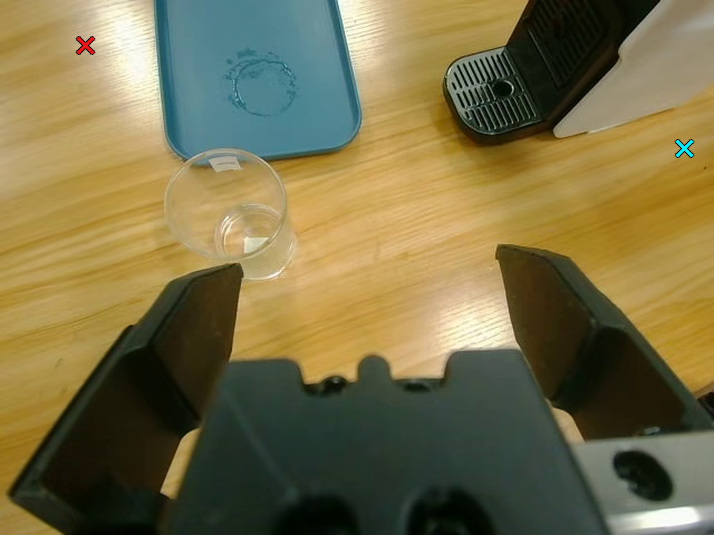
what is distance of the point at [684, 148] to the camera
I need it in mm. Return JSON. {"estimate_mm": 344}
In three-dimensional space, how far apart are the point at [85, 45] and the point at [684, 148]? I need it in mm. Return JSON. {"estimate_mm": 610}
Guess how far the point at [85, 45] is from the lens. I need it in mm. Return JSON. {"estimate_mm": 297}
